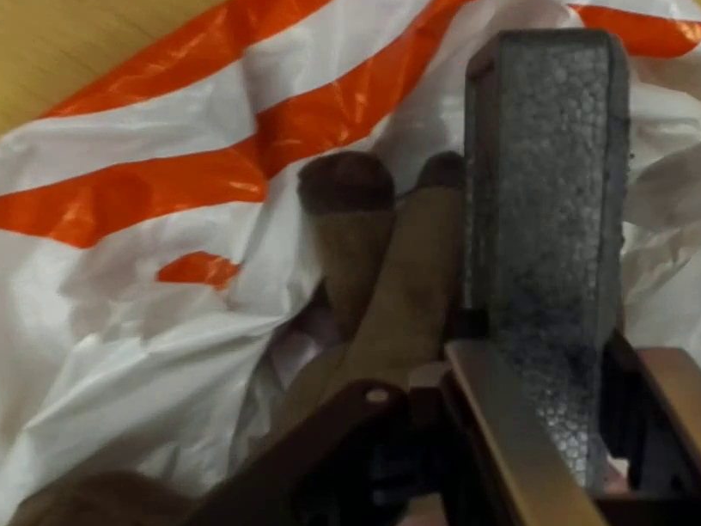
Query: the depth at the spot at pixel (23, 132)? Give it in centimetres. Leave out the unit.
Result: 20.0
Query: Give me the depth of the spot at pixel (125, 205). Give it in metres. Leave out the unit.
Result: 0.212
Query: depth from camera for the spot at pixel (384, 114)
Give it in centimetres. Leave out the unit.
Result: 21.4
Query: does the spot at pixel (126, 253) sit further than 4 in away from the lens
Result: yep
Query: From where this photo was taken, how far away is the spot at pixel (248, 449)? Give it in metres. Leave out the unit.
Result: 0.237
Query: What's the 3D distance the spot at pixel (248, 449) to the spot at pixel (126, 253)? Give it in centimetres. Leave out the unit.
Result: 8.3
